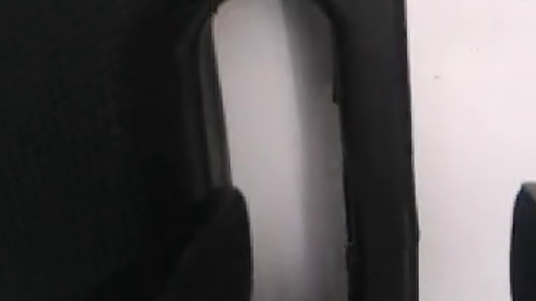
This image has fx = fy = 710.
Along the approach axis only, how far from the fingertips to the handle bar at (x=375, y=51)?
2.5 cm
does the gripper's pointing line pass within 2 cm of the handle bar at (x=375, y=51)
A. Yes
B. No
B
